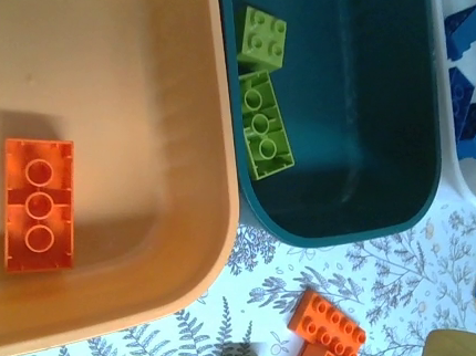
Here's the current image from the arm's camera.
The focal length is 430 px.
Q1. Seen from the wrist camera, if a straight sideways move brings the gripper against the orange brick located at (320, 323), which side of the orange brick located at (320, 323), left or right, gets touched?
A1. left

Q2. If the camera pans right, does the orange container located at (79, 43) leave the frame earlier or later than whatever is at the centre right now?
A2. earlier

